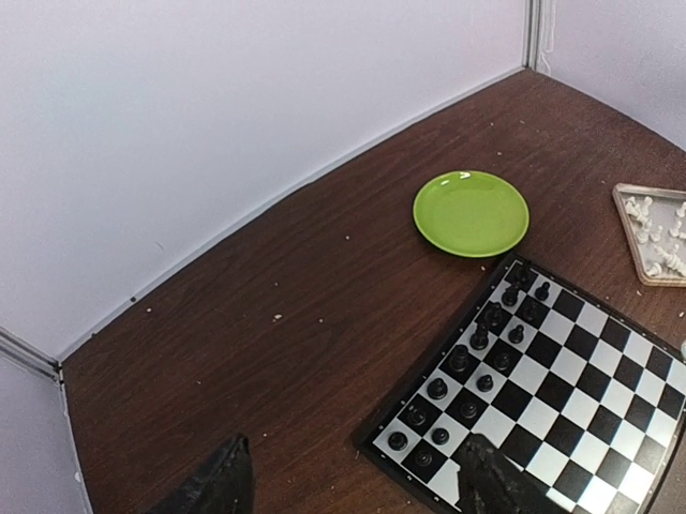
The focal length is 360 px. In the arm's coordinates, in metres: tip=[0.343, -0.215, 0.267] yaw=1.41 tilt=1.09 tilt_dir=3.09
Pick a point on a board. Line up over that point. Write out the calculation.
Board: pixel (582, 409)
Going straight down, the gripper lands at: (409, 487)
Error right in the picture ≈ 0.173 m
Error up in the picture ≈ 0.050 m
Picture right, in the arm's axes = (cos(yaw), sin(yaw)) = (cos(1.41), sin(1.41)) = (0.160, 0.987)
Picture up, in the arm's axes = (-sin(yaw), cos(yaw)) = (-0.987, 0.160)
Move = error right × picture right + error up × picture up = 0.173 × (0.160, 0.987) + 0.050 × (-0.987, 0.160) = (-0.022, 0.179) m
New position = tip + move = (0.343, -0.215) + (-0.022, 0.179) = (0.321, -0.036) m
Distance to move = √((-0.022)² + 0.179²) = 0.180 m
Lined up before the move (within 0.02 m)? 0.180 ≥ 0.02, so no
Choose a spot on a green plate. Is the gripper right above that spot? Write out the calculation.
Green plate: pixel (470, 213)
Going straight down, the gripper lands at: (409, 487)
Error right in the picture ≈ 0.103 m
Error up in the picture ≈ 0.320 m
Picture right, in the arm's axes = (cos(yaw), sin(yaw)) = (cos(1.41), sin(1.41)) = (0.160, 0.987)
Picture up, in the arm's axes = (-sin(yaw), cos(yaw)) = (-0.987, 0.160)
Move = error right × picture right + error up × picture up = 0.103 × (0.160, 0.987) + 0.320 × (-0.987, 0.160) = (-0.299, 0.153) m
New position = tip + move = (0.343, -0.215) + (-0.299, 0.153) = (0.044, -0.062) m
Distance to move = √((-0.299)² + 0.153²) = 0.336 m
Lined up (within 0.02 m)? 0.336 ≥ 0.02, so no
